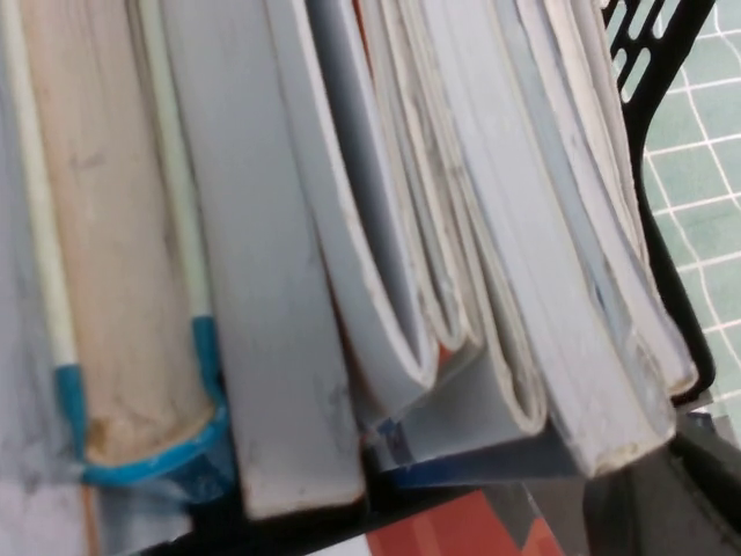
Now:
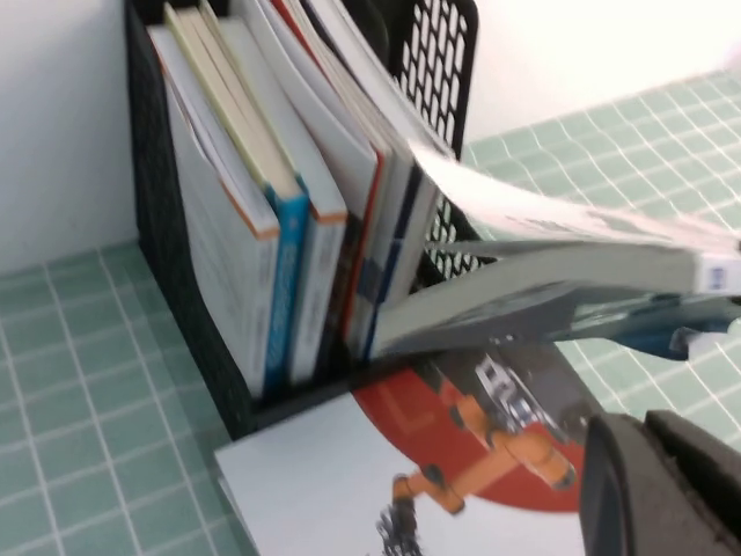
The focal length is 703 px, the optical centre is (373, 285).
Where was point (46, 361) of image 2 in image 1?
out of view
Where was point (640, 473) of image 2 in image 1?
on the gripper
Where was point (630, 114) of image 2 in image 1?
out of view
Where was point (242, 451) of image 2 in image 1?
out of view
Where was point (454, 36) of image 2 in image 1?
out of view
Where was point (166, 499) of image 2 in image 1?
out of view
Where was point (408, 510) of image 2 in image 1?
out of view
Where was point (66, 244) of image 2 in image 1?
out of view
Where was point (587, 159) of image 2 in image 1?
out of view
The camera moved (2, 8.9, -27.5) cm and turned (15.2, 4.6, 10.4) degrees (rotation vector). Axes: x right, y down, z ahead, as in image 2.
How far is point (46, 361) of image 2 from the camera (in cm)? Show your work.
In image 1: out of view, so can't triangulate
Depth ≈ 60.3 cm
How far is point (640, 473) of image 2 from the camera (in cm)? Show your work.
In image 1: it moves with the camera, so can't triangulate
Depth ≈ 9.1 cm
